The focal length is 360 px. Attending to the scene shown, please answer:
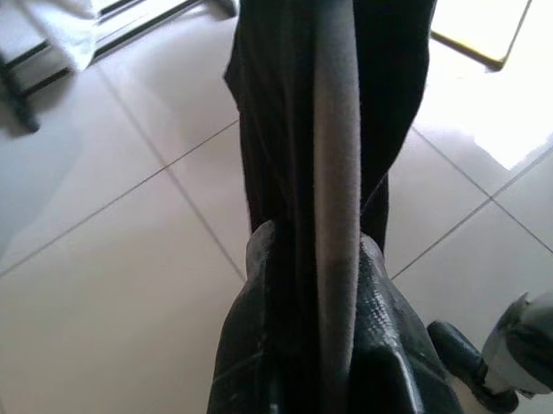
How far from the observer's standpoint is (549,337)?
377mm

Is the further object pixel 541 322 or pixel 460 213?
pixel 460 213

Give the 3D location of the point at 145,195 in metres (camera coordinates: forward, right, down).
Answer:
(0.884, -0.325, -0.027)

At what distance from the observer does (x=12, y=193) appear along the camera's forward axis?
0.920 meters

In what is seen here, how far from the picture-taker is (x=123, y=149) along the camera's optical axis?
36.85 inches

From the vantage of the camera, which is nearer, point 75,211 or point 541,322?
point 541,322

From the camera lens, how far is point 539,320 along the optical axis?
391 mm

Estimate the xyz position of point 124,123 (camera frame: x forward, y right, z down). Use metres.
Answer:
(0.965, -0.413, -0.224)

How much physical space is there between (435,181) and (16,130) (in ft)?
3.691

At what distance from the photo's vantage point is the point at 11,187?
0.926 m

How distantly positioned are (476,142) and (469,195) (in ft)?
0.471

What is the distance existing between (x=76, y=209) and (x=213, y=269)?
39.1cm

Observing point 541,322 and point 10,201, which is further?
point 10,201

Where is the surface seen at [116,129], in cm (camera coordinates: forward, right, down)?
(96.1, -43.1, -20.9)

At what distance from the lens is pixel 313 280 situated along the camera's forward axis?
0.062 metres

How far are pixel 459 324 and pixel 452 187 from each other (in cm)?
32.0

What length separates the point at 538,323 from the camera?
39.1cm

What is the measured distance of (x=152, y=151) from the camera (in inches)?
36.47

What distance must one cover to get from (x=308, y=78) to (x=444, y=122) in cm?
97.1

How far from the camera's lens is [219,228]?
33.01 inches

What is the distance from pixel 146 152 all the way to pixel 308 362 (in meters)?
0.949
